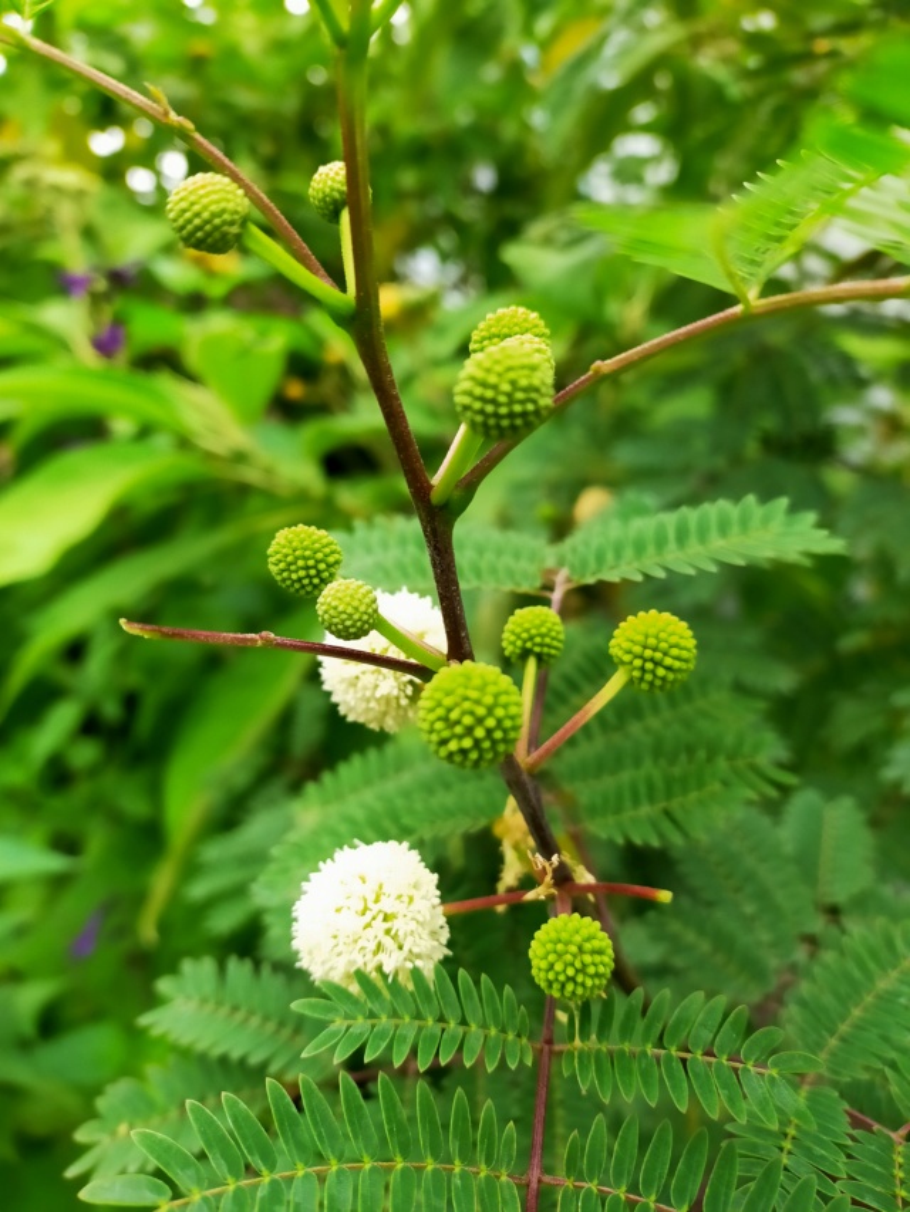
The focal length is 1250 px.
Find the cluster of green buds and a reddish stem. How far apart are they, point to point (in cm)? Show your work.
Cluster of green buds: pixel (499, 388), depth ≈ 15.1 cm
Reddish stem: pixel (273, 644), depth ≈ 16.7 cm
Offset across the image ≈ 4.3 cm
Depth offset = 16.7 − 15.1 = 1.6 cm
Straight-line distance = √(offset across the image² + depth offset²) = √(4.3² + 1.6²) = 4.6 cm
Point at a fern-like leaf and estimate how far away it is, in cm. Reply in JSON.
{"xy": [585, 1049], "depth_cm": 18.2}
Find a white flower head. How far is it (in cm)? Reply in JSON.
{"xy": [370, 915], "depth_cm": 18.0}
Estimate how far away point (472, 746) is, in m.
0.161
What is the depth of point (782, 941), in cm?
23.9
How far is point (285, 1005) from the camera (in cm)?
22.5
